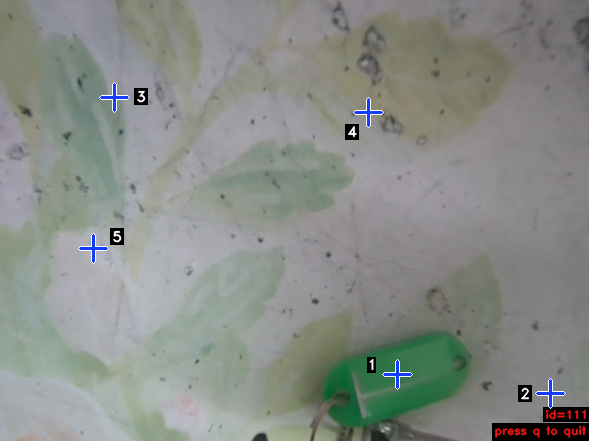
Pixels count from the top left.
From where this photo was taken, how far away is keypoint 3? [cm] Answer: 10.3
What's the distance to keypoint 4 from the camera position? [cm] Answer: 9.4
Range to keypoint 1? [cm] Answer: 9.6
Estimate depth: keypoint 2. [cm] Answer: 9.7
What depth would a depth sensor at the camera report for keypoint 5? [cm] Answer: 11.1
